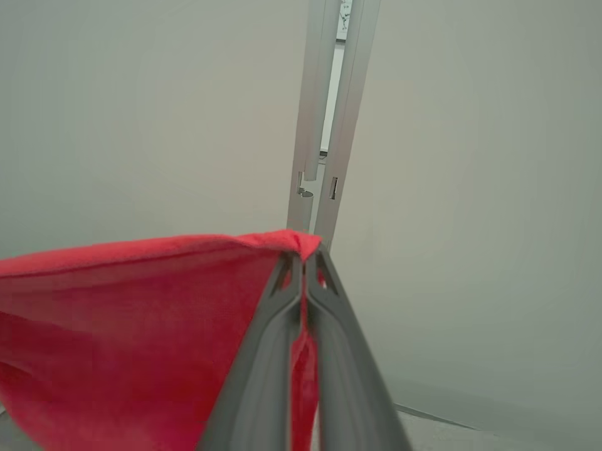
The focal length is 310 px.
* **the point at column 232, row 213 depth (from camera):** 52 cm.
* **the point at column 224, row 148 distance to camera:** 48 cm.
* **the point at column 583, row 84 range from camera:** 37 cm.
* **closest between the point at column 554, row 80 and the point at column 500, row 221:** The point at column 554, row 80.
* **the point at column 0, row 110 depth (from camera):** 50 cm.
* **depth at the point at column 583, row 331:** 51 cm.
